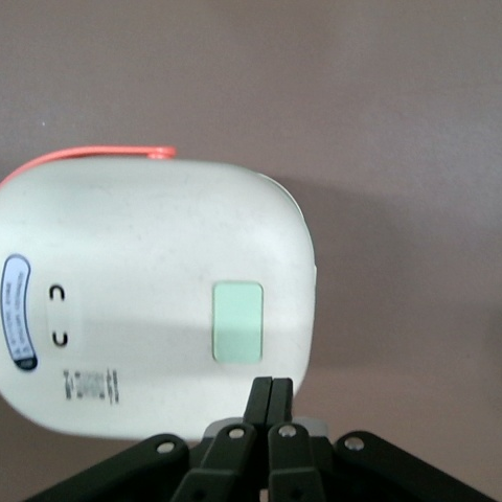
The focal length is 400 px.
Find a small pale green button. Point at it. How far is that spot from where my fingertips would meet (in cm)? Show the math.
Where the fingertips would meet: pixel (276, 390), depth ≈ 15.5 cm
Small pale green button: pixel (237, 300), depth ≈ 20.9 cm
Ahead = object depth − fingertip depth = 20.9 − 15.5 = 5.4 cm
Right of the fingertips ≈ -2.3 cm
Down from the fingertips ≈ -2.8 cm
Straight-line distance = √(ahead² + right² + down²) = √(5.4² + (-2.3)² + (-2.8)²) = 6.5 cm
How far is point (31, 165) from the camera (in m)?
0.234
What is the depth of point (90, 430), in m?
0.229
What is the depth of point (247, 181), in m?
0.215
